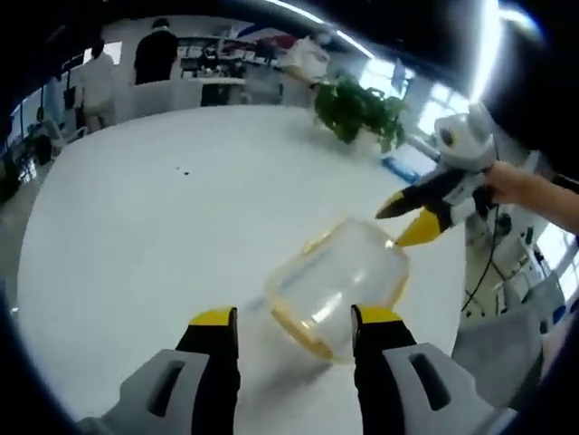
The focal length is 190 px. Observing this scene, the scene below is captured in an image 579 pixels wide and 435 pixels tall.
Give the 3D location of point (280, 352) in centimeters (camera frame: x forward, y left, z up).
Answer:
(16.7, 1.6, -14.2)

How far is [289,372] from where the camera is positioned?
152mm

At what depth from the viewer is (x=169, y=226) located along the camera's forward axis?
24.4cm

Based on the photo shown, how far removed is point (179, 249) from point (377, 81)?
18.212 ft

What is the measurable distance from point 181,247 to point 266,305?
0.450 feet

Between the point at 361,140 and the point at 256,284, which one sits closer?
the point at 256,284

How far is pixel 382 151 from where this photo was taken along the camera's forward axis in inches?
27.46

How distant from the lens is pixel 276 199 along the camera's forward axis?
0.352 metres

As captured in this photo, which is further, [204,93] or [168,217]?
[204,93]

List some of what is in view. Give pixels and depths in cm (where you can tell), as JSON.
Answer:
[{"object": "white worktop", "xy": [136, 235], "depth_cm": 21.1}, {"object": "clear food container", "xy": [339, 285]}]

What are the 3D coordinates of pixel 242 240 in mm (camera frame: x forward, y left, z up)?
(264, 75, -33)

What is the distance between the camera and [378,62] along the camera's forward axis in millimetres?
3478

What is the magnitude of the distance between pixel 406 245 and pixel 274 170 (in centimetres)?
33.4

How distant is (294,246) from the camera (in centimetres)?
28.3

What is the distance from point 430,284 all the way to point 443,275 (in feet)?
0.224

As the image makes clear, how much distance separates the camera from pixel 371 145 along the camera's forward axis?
59.9 cm

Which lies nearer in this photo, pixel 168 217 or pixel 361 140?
pixel 168 217

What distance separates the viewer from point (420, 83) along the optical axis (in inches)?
112.39
